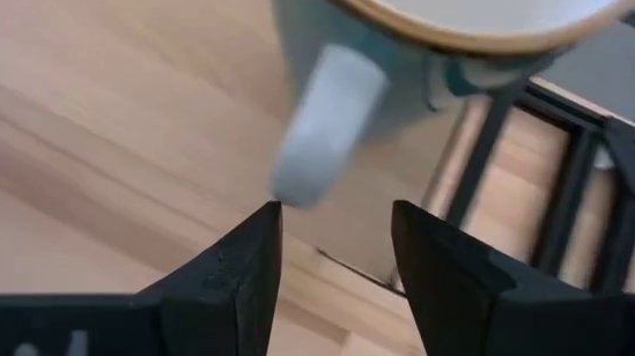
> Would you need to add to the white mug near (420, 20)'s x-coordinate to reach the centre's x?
no
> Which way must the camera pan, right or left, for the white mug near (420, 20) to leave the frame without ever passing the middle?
left
